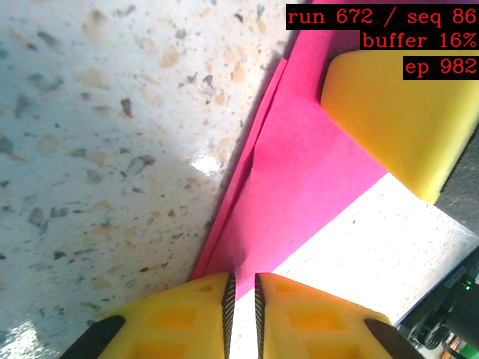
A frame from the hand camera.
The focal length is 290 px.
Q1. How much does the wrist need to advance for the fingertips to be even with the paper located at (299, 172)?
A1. 16 millimetres

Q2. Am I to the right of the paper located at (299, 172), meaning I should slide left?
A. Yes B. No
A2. B

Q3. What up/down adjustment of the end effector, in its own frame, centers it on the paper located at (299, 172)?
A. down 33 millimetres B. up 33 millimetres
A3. B

